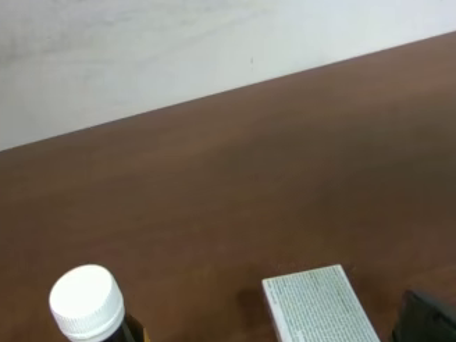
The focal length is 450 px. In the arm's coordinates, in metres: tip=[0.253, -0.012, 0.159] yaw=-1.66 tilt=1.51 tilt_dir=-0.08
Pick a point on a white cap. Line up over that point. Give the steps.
White cap: pixel (99, 337)
Going straight down, the gripper lands: below the picture
Gap right in the picture: about -0.046 m
Gap up in the picture: about 0.051 m
Picture right, in the arm's axes = (cos(yaw), sin(yaw)) = (cos(-1.66), sin(-1.66)) = (-0.089, -0.996)
Picture up, in the arm's axes = (-sin(yaw), cos(yaw)) = (0.996, -0.089)
Move = gap right * picture right + gap up * picture up = -0.046 * (-0.089, -0.996) + 0.051 * (0.996, -0.089) = (0.055, 0.041) m
New position = tip + move = (0.253, -0.012) + (0.055, 0.041) = (0.308, 0.029) m
Distance to move = sqrt(0.055^2 + 0.041^2) = 0.069 m
Lined up to begin with (within 0.02 m)? 0.069 >= 0.02, so no
